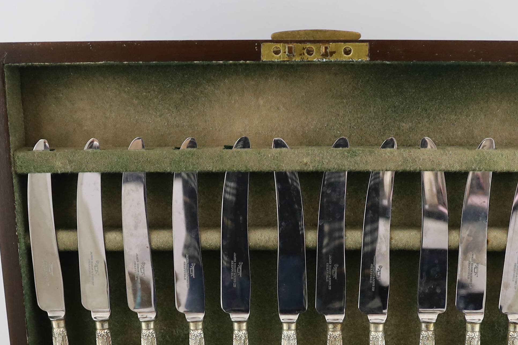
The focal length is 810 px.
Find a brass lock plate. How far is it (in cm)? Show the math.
Pixel: (314, 51)
Edge pixels: (261, 52), (369, 51)
Size in the image = sqrt((369 - 261)**2 + (52 - 51)**2) = 108 px
Real size ~ 7.9 cm
Depth = focal length * real size / size in the image = 810 * 7.9 / 108 = 59.2 cm
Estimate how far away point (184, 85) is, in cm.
62.8
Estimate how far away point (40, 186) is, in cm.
61.3
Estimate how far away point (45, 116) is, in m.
0.633
